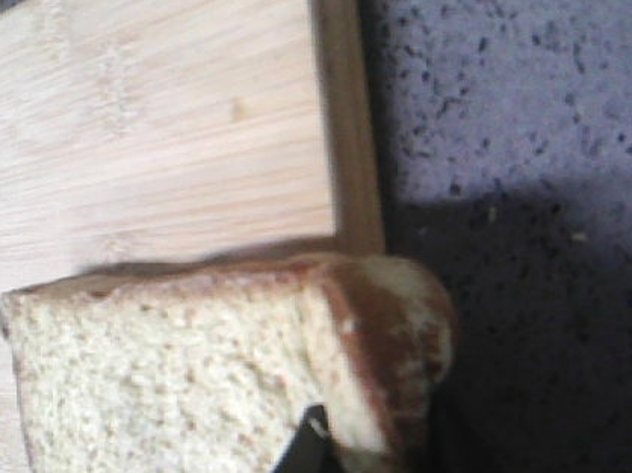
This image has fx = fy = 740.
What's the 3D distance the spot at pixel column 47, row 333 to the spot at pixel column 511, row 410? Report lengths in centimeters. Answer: about 10cm
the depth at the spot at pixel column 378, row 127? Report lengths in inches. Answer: about 6in
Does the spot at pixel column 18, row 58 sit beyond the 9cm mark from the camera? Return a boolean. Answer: true
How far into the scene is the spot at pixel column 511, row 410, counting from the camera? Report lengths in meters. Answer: about 0.14m
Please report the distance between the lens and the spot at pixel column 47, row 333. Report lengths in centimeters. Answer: about 17cm
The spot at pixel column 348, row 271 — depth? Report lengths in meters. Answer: about 0.11m
